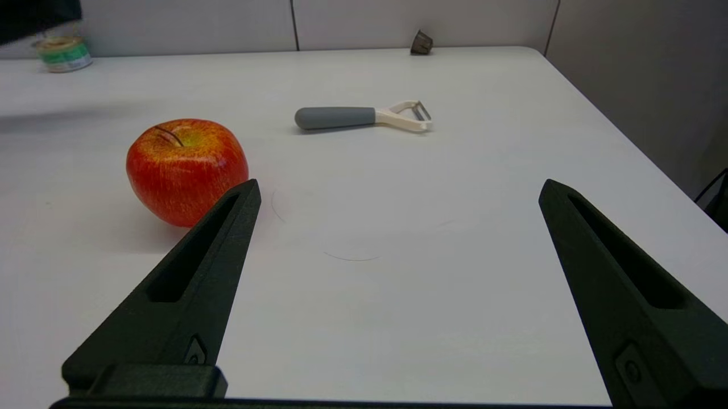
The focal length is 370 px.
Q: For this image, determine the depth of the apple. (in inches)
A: About 10.5 inches
